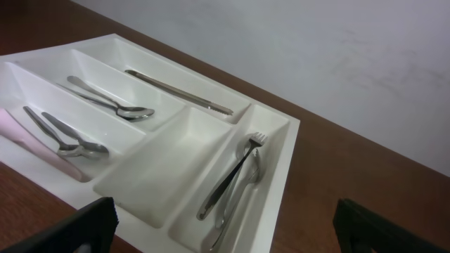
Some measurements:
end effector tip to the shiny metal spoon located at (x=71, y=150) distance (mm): 269
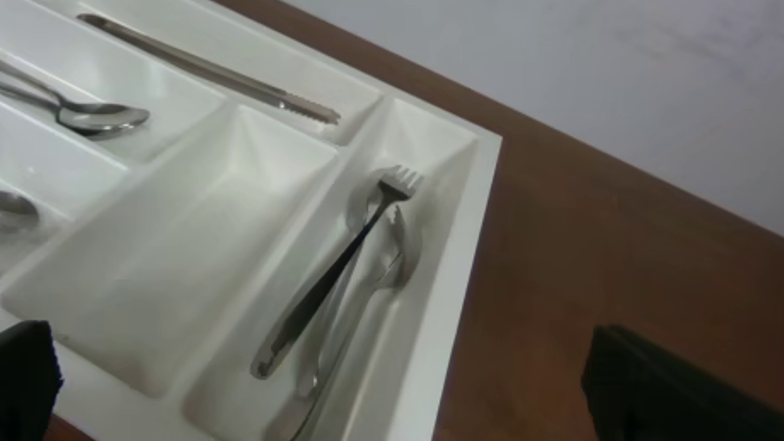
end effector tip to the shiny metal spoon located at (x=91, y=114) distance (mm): 312
